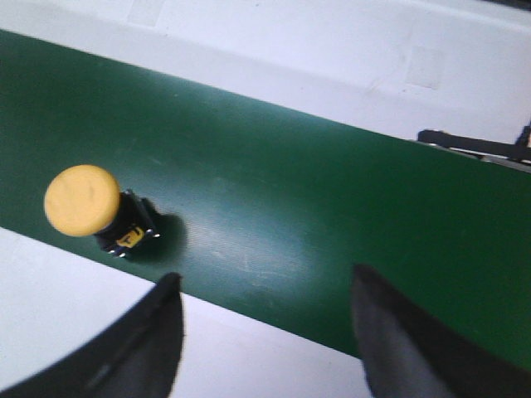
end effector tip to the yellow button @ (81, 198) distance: 13 cm.
